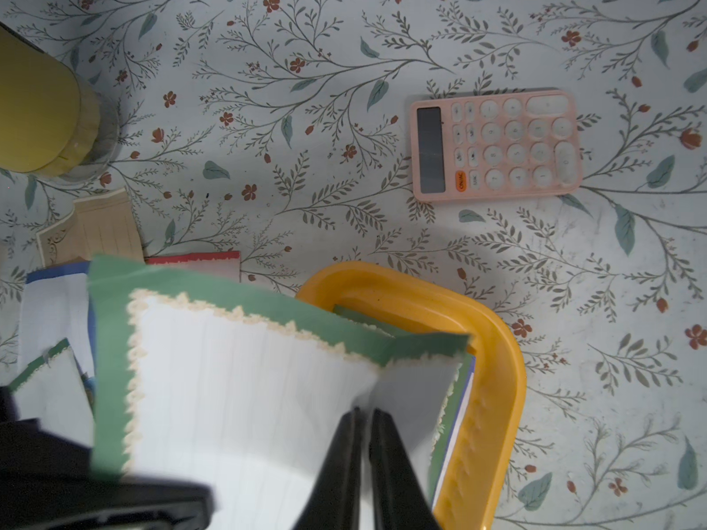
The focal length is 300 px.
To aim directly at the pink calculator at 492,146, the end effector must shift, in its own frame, up.
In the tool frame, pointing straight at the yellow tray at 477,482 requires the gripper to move down.
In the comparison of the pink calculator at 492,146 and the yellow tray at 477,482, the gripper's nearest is the yellow tray.
